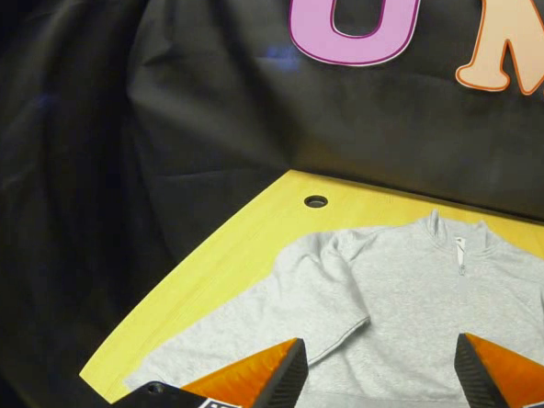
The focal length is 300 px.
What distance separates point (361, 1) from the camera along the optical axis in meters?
0.433

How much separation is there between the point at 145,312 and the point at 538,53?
84.5 centimetres

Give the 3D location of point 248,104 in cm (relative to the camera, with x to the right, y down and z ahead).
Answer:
(-7.4, -27.4, 69.8)

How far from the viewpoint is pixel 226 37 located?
1.985ft

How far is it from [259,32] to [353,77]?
0.258 metres

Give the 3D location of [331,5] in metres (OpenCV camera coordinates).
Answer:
(0.068, -0.459, 0.469)

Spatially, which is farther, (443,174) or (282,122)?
(282,122)

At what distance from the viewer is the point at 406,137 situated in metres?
0.561

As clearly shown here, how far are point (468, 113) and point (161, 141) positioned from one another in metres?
0.734

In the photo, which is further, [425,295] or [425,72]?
[425,72]

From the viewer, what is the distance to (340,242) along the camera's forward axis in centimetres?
50.0

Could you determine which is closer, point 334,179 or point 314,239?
point 314,239

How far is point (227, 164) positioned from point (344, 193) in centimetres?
32.0

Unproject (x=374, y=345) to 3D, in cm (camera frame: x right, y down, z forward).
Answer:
(11.4, 20.3, 31.2)

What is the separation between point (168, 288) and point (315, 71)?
1.803 feet

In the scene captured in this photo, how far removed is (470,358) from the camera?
87 millimetres

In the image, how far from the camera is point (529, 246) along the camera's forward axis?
0.420 metres

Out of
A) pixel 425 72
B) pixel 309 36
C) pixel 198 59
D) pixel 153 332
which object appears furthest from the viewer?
pixel 198 59

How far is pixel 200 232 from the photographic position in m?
0.865

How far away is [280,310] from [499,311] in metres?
0.330

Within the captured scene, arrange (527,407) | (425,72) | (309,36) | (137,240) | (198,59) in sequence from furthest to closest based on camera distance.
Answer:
(137,240) → (198,59) → (309,36) → (425,72) → (527,407)

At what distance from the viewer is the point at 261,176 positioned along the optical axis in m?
0.790

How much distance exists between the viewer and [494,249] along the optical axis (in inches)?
16.44
